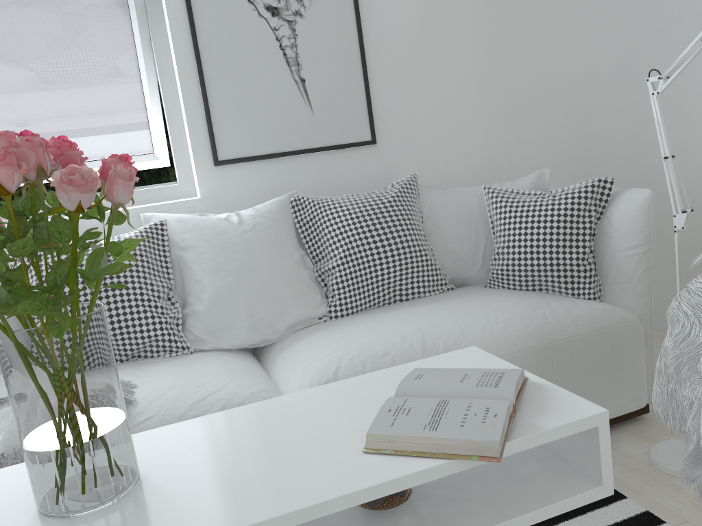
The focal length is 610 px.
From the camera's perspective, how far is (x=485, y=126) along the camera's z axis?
2.89m

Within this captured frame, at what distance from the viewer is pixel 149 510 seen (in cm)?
94

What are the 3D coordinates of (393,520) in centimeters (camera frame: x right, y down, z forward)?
(7, 45, 105)

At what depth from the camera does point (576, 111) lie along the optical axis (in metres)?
3.05

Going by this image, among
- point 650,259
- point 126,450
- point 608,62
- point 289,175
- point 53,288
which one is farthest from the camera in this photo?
point 608,62

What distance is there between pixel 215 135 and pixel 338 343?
112 cm

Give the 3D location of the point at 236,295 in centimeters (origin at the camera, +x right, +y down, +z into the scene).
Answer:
(-38, 11, 201)

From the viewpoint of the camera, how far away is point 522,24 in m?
2.89

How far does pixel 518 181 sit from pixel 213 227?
3.82 feet

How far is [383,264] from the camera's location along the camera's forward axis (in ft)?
6.99

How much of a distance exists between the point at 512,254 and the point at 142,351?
50.6 inches

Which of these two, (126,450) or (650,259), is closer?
(126,450)

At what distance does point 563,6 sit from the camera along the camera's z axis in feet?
9.69

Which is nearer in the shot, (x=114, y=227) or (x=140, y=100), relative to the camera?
(x=114, y=227)

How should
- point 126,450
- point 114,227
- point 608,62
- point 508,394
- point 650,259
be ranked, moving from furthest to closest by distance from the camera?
point 608,62 > point 114,227 > point 650,259 > point 508,394 > point 126,450

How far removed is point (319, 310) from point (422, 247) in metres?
0.45

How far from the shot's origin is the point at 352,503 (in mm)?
910

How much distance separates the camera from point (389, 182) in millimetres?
2767

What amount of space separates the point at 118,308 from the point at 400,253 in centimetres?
96

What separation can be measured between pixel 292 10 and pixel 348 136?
0.56m

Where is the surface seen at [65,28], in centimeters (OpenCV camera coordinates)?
(-116, -95, 246)

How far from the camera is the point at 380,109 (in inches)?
107

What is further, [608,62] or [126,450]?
[608,62]
